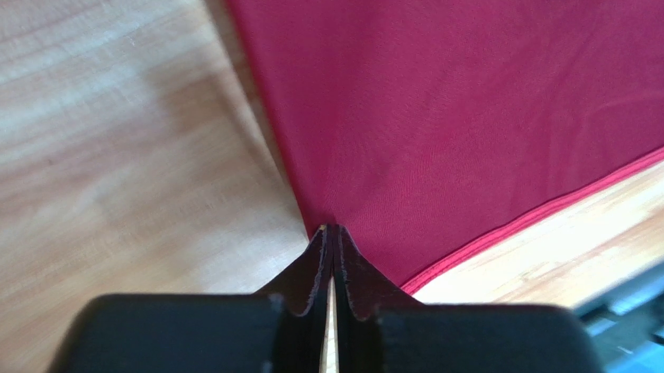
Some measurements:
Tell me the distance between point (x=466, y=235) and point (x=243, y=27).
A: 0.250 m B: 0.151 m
B: 0.151 m
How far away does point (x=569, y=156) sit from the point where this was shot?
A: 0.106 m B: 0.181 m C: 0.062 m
B: 0.181 m
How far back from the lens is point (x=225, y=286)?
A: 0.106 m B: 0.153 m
B: 0.153 m
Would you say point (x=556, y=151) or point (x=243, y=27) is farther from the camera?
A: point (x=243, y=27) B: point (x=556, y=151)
B: point (x=556, y=151)
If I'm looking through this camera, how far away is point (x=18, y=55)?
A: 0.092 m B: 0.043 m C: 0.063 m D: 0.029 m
A: 0.092 m
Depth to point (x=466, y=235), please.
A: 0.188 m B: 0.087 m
A: 0.188 m
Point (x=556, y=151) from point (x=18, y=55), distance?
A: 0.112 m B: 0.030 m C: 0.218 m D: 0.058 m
C: 0.218 m
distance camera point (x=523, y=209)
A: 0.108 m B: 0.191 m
B: 0.191 m
